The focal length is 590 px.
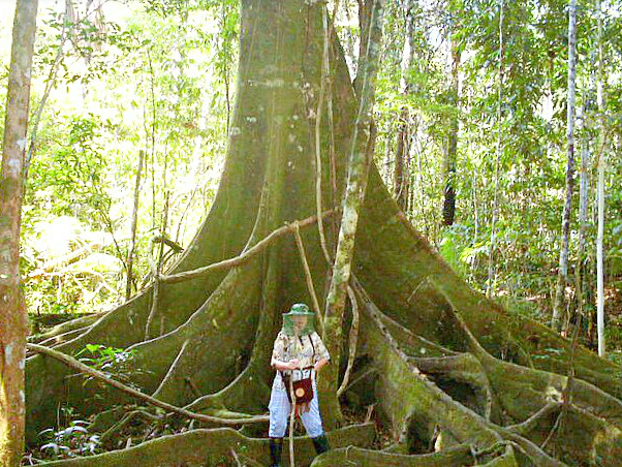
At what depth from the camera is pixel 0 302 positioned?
333 cm

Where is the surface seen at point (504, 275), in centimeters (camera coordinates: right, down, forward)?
(317, 68, 966)

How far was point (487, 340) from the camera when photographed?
5896 millimetres

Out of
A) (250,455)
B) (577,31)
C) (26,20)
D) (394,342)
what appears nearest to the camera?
(26,20)

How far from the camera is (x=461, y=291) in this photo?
601cm

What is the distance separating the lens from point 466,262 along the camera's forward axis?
1045cm

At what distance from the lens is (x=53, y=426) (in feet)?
16.4

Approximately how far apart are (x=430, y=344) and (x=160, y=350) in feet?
8.14

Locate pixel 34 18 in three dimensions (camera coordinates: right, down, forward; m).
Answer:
(-1.58, -1.23, 3.38)

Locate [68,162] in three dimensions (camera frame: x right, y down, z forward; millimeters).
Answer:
(-3189, -931, 7770)

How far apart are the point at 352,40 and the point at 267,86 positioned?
5884 millimetres

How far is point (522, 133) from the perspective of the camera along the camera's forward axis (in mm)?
7937

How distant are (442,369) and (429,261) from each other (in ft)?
4.19

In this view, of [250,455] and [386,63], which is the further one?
[386,63]

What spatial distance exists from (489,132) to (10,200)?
730 centimetres

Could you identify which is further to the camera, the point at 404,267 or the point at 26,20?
the point at 404,267

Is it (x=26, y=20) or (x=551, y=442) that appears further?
(x=551, y=442)

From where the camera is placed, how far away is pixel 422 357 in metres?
5.41

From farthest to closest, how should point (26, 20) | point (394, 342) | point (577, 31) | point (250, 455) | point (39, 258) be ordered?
point (39, 258) > point (577, 31) > point (394, 342) > point (250, 455) > point (26, 20)

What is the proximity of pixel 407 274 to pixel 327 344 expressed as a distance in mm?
1755

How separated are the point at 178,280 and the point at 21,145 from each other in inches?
93.6

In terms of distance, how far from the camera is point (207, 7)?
8150 millimetres

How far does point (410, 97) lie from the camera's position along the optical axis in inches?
333
